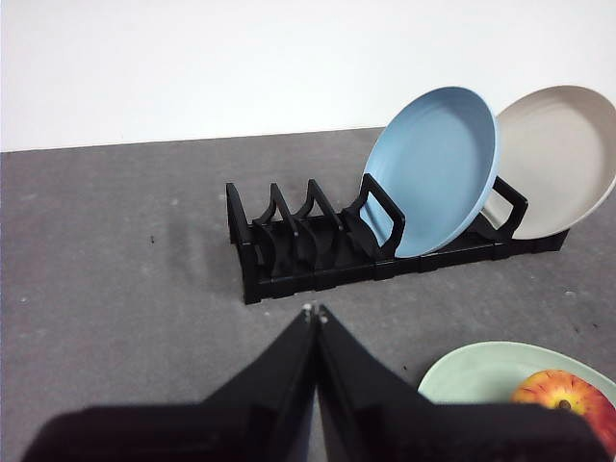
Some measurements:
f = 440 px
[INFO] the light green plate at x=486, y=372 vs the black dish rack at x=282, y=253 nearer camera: light green plate
